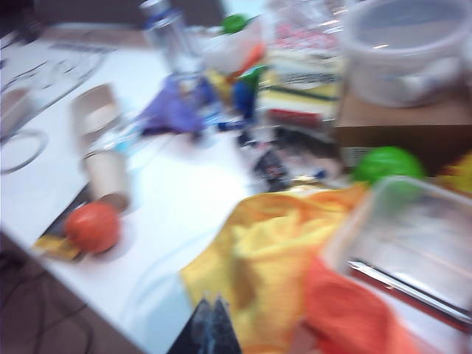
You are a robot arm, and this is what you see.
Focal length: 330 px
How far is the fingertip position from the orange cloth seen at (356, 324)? ~8.7 in.
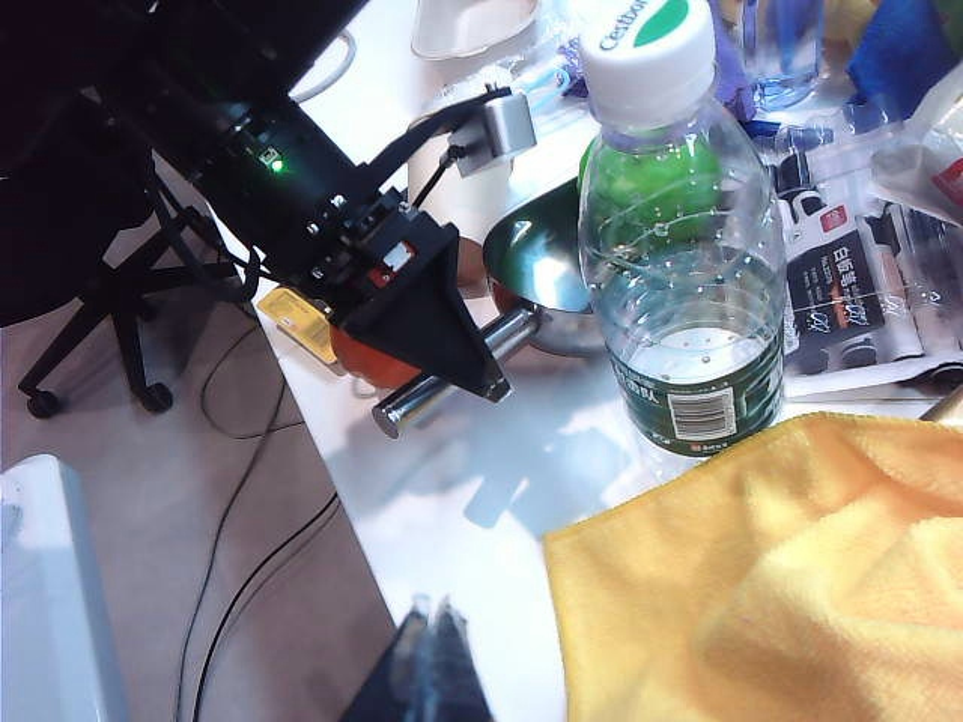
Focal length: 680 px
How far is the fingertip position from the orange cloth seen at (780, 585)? ~6.3 in.
